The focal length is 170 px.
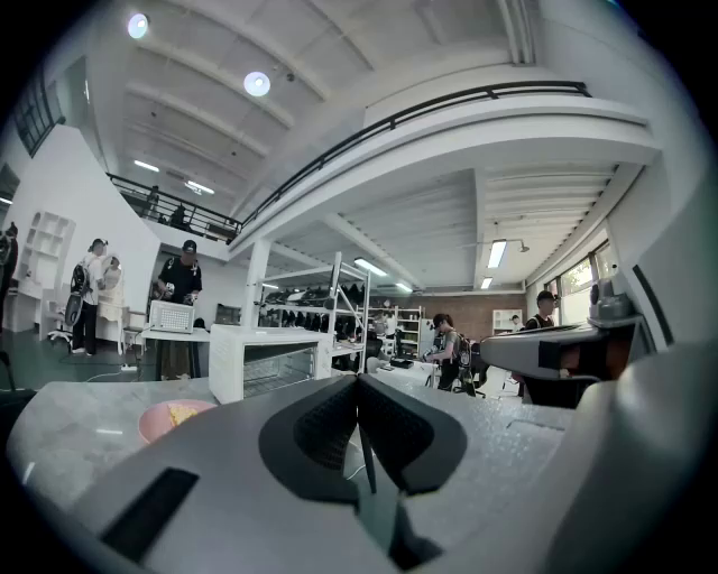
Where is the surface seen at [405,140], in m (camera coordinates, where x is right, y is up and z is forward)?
(0.430, 1.334, 1.207)

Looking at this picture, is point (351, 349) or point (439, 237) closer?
point (351, 349)

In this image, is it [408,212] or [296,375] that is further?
[408,212]

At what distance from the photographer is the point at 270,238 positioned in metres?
2.75

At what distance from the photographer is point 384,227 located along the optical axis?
2.65 meters

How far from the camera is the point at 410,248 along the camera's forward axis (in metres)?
3.28

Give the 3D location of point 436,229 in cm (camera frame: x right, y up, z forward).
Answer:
(127.5, 96.4, 250.1)

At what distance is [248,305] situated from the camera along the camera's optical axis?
257.7 centimetres

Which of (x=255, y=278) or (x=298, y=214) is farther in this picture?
(x=255, y=278)

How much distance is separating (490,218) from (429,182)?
3.699ft

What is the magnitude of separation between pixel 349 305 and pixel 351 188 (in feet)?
3.91

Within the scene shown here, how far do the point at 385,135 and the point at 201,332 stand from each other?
2.74 m

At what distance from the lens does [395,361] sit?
2153mm

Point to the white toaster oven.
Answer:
[266, 360]

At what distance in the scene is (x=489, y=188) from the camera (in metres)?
1.47

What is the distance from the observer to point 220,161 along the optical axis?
11.741ft

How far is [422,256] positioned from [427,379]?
8.536 ft

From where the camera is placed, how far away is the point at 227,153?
3357 mm
